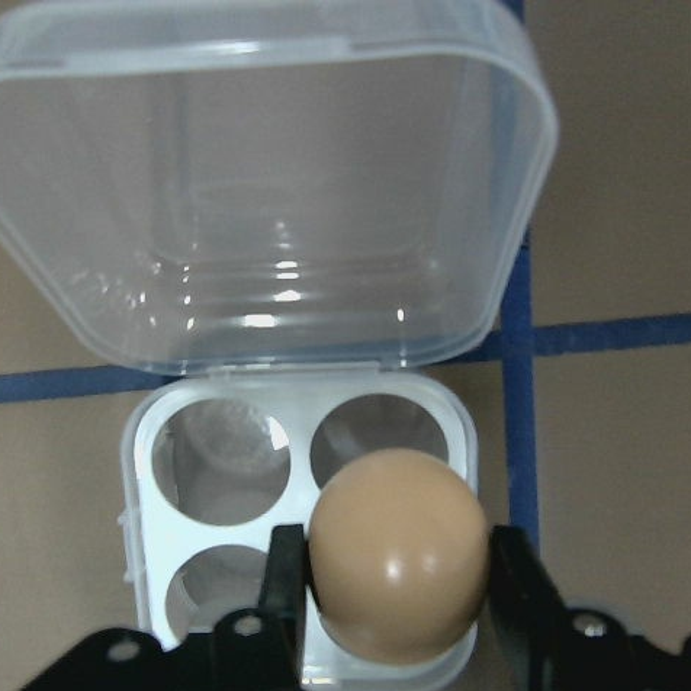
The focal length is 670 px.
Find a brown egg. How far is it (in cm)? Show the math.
Location: (398, 553)
Endpoints: (399, 449), (399, 665)
Size in the image = 665 - 449 = 216 px
Physical size ≈ 4.6 cm
Depth = focal length · physical size / size in the image = 670 · 4.6 / 216 = 14.3 cm
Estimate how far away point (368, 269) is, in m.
0.22
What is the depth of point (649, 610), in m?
0.26
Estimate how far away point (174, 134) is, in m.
0.21
